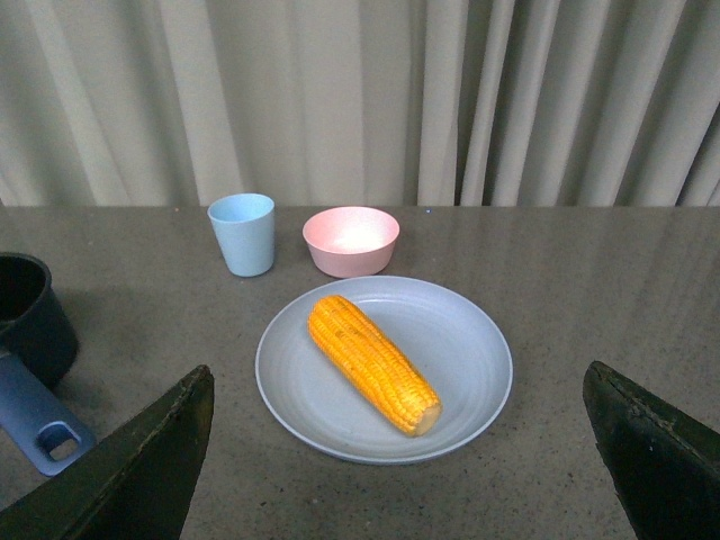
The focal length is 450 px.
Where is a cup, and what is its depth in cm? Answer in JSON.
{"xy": [245, 259], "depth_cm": 53.1}
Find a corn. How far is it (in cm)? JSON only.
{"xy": [351, 340], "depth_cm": 38.4}
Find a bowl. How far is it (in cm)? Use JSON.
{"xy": [351, 239], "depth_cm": 60.1}
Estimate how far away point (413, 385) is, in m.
0.34
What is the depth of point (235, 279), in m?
0.55
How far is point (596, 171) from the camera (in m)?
0.70
